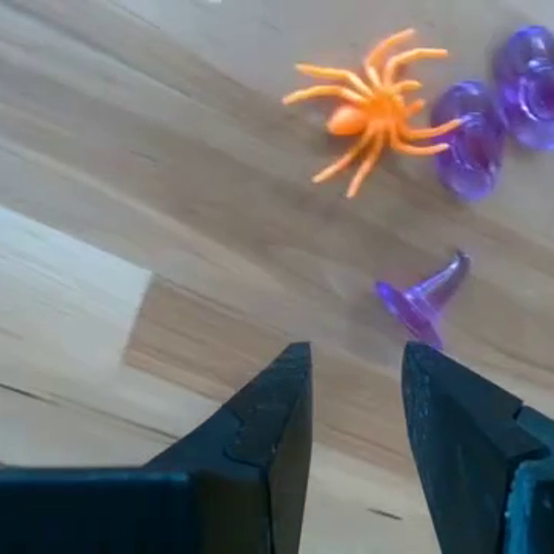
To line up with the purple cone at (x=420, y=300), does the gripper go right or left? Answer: right
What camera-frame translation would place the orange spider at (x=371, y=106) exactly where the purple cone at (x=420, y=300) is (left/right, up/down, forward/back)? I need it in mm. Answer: right by 15 mm, down by 40 mm and forward by 25 mm
